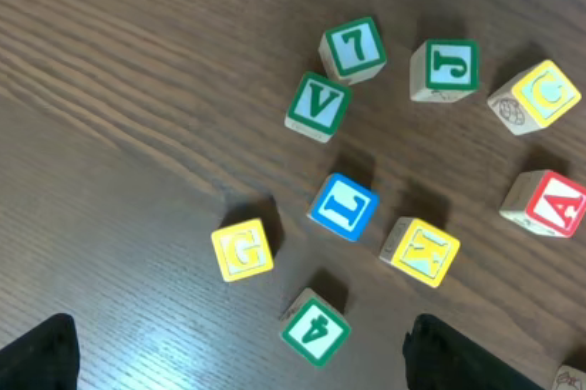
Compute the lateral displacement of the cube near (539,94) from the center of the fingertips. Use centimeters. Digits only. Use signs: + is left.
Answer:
-17.3
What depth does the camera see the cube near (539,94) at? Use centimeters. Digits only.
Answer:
26.2
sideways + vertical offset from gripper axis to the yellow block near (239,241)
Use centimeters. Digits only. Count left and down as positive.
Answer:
-0.2, 7.8
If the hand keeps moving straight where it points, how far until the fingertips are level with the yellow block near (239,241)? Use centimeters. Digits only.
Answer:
15.4
